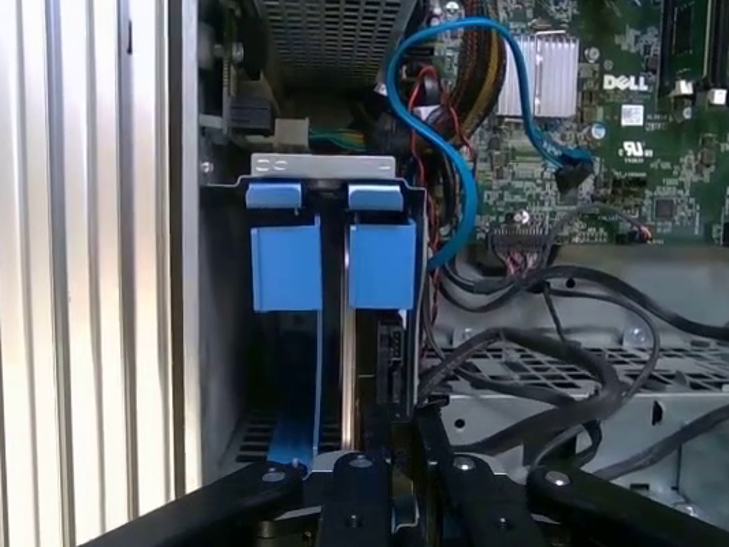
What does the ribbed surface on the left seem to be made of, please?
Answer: It seems to be made of metal.
What's the 3D distance the perforated metal cage at (534, 372) to the spot at (350, 368)?
Answer: 5 inches
What's the distance to the spot at (350, 368) from the camera position?
Answer: 7 inches
In this picture, how far from the camera is the perforated metal cage at (534, 372)?
Answer: 11 inches
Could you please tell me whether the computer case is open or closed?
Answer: Open
depth from camera for pixel (363, 353)
Answer: 7 inches
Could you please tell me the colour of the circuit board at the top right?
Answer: Green
